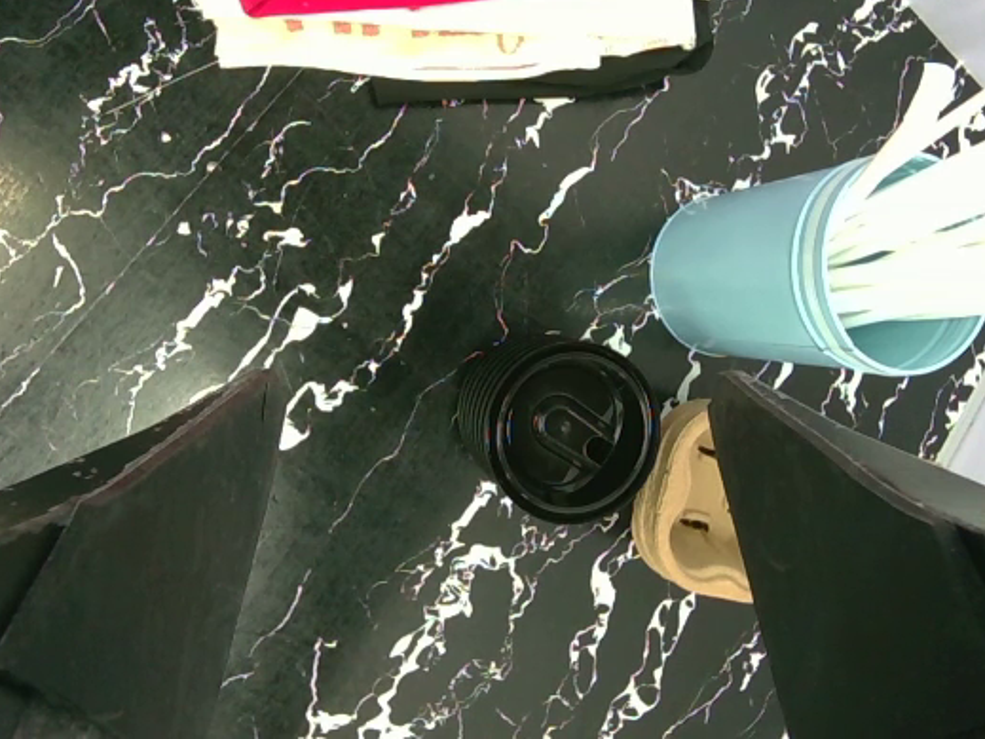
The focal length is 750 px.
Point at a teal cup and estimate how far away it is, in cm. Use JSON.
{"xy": [752, 274], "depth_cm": 38.1}
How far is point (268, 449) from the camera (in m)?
0.141
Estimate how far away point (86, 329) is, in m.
0.379
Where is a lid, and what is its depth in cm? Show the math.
Location: (562, 426)
Endpoints: (573, 342), (573, 521)
Span in the image = 521 − 342 = 179 px
True span ≈ 8.7 cm
Distance = focal length × true span ÷ span in the image = 750 × 8.7 ÷ 179 = 36.5 cm
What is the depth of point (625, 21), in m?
0.425
